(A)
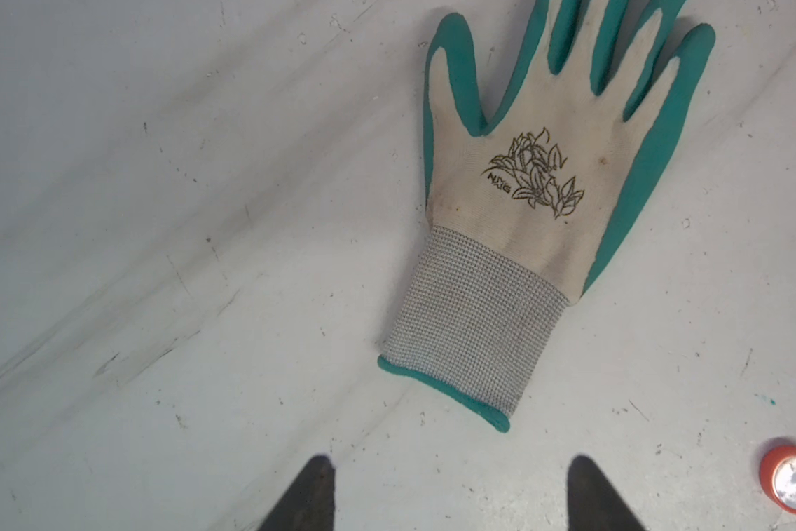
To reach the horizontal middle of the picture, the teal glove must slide left.
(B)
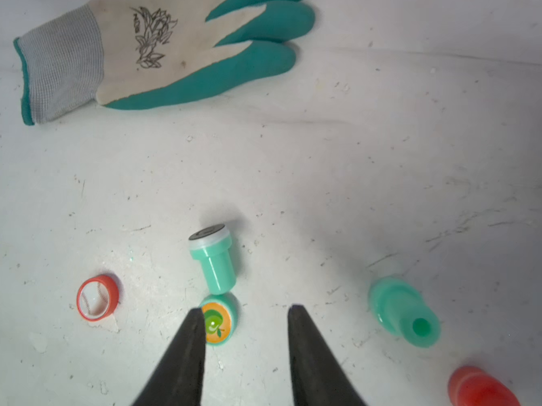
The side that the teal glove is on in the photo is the left.
